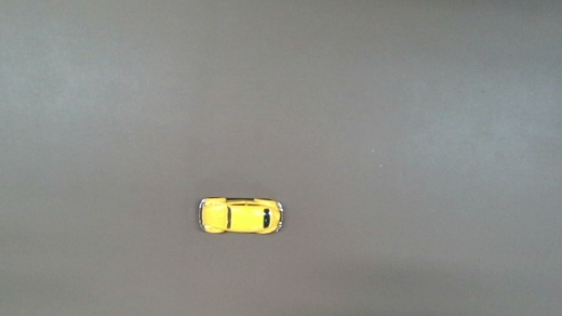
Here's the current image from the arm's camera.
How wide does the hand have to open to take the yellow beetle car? Roughly 1.8 inches
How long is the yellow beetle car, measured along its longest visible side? Roughly 4.4 inches
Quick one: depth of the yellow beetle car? Roughly 21.7 inches
